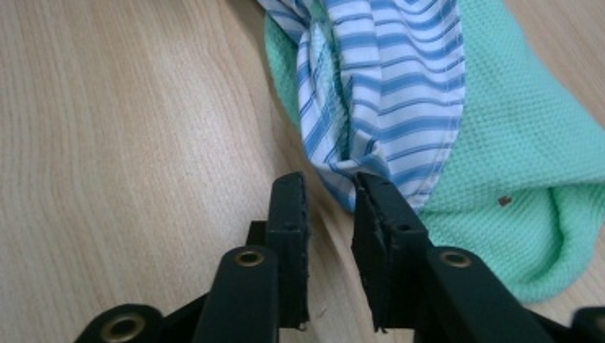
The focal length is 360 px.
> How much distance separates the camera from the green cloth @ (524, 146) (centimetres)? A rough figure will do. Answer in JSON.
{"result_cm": 14}
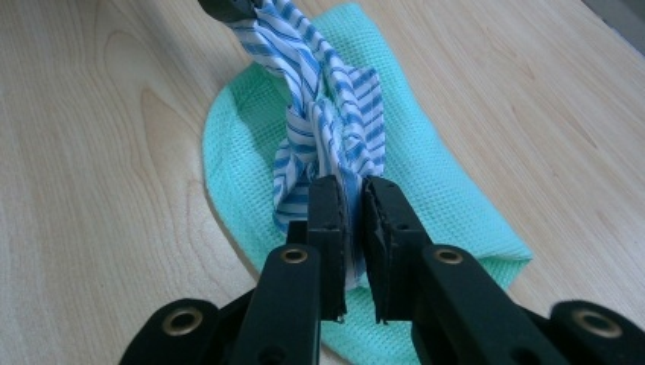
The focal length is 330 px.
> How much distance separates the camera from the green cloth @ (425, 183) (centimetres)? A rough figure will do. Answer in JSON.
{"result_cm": 16}
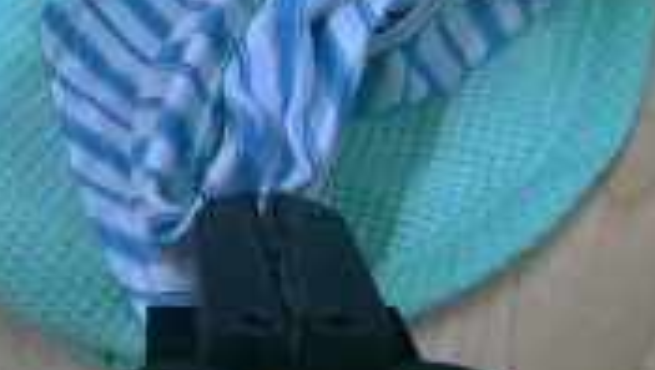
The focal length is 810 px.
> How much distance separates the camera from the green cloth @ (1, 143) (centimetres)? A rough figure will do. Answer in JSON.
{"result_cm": 12}
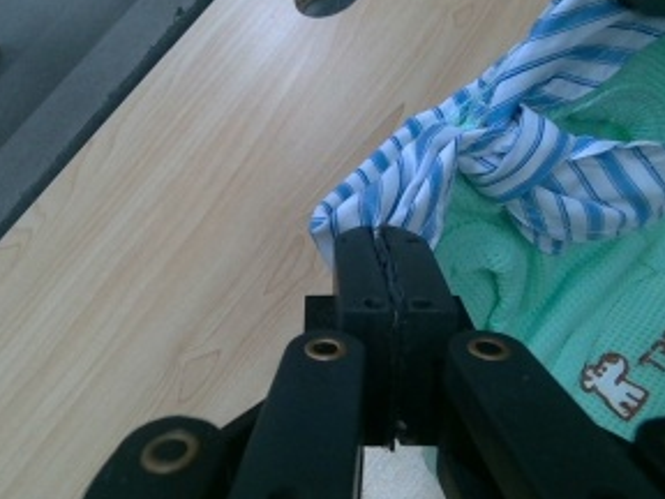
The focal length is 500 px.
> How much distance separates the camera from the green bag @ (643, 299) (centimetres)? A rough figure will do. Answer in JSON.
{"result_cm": 21}
